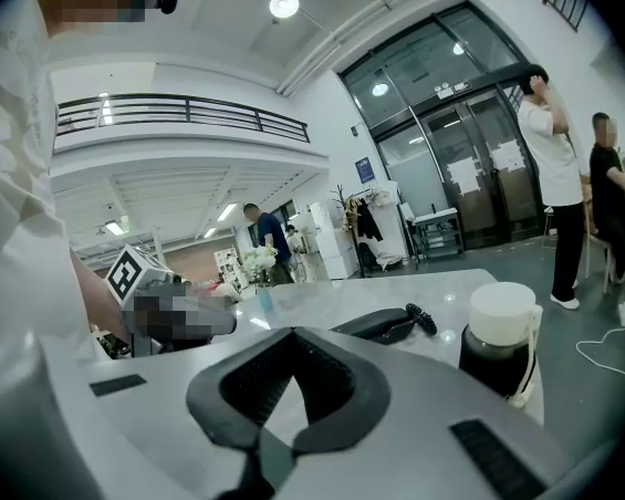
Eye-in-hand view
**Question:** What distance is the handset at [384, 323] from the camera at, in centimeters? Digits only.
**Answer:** 30.3

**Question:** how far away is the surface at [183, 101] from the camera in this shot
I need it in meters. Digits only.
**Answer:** 1.566

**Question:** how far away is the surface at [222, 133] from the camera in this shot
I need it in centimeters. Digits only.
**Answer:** 177.7

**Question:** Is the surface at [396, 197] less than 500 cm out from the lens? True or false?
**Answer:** True

